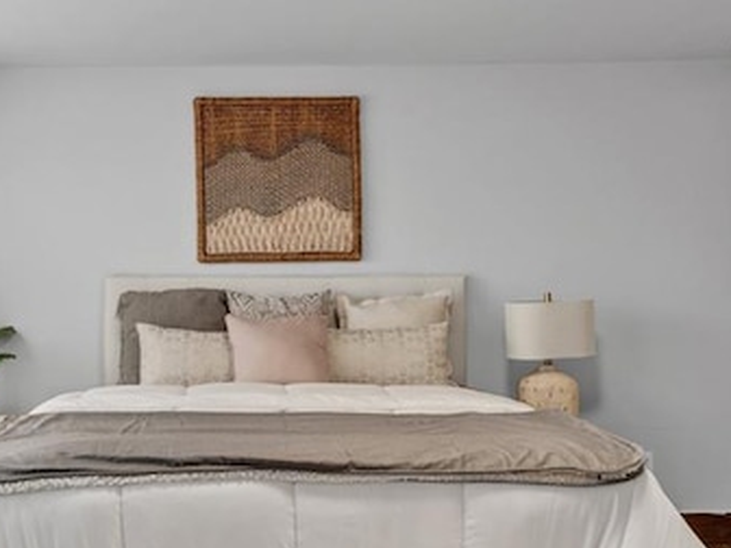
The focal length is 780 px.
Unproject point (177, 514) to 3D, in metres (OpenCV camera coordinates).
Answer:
(-0.42, 0.54, 1.69)

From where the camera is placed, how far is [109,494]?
5.54ft

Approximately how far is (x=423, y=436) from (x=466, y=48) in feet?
7.83

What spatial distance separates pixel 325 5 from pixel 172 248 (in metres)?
1.39

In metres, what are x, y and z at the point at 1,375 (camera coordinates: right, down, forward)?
(-1.82, 0.50, 3.71)

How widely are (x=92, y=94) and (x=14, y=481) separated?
263 centimetres

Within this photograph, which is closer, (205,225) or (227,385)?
(227,385)

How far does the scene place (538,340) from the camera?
3568 mm

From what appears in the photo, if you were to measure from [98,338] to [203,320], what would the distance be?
2.23ft

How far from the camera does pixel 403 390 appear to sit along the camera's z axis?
3068mm

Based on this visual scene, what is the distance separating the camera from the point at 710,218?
4.15 meters

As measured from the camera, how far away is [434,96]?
159 inches

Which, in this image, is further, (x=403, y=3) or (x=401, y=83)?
(x=401, y=83)

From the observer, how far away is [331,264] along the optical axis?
3.95 meters

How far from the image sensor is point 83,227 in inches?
150

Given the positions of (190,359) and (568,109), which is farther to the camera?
(568,109)

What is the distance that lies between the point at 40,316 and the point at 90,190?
68cm

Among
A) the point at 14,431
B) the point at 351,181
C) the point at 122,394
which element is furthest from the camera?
the point at 351,181

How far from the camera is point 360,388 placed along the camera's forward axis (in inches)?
120

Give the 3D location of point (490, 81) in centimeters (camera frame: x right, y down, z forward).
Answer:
(61, -95, 408)

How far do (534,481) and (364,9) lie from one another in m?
2.15

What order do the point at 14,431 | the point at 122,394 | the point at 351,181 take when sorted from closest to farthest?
the point at 14,431 → the point at 122,394 → the point at 351,181

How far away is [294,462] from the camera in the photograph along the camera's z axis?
174cm
